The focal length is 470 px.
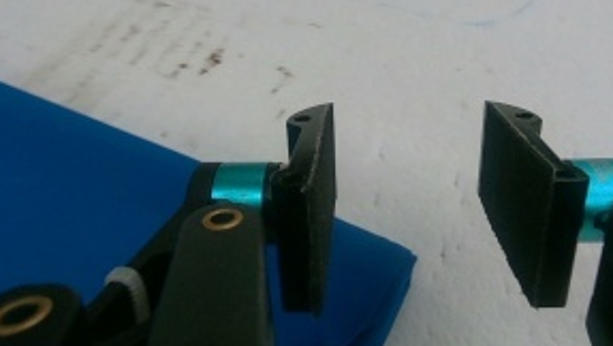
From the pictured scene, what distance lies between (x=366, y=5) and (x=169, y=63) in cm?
9.1

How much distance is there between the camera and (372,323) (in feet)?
0.44

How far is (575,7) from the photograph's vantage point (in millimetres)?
193

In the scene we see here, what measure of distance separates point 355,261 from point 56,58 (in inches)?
6.38

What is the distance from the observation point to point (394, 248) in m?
0.14

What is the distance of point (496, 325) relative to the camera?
130mm

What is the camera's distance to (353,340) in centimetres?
13.3

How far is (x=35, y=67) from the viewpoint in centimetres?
21.1

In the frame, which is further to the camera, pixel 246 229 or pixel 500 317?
pixel 500 317

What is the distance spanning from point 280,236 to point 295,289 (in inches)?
0.43

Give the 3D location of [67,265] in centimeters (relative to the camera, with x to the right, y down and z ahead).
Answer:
(-7.4, 2.9, 15.6)

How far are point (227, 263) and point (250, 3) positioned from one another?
181mm

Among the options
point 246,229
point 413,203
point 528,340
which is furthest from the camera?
point 413,203

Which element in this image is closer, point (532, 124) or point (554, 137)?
point (532, 124)

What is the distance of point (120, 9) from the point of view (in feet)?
0.74

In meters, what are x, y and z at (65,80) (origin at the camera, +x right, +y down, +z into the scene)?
(-0.100, -0.039, 0.205)

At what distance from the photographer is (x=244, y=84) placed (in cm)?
19.2

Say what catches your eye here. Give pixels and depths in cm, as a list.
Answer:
- blue cloth [16, 154]: 18.3 cm
